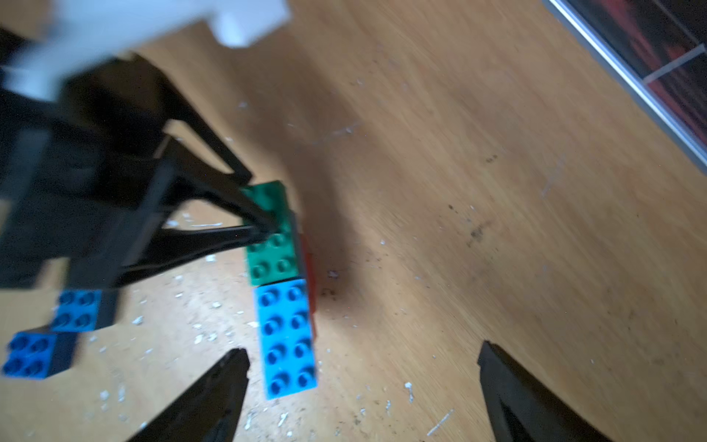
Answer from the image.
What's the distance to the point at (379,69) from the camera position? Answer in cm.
27.3cm.

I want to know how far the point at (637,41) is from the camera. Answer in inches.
11.6in.

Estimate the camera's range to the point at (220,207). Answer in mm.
124mm.

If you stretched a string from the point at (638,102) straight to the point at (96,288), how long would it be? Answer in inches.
19.6in.

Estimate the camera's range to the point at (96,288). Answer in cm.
10.0cm.

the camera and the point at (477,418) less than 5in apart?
No.

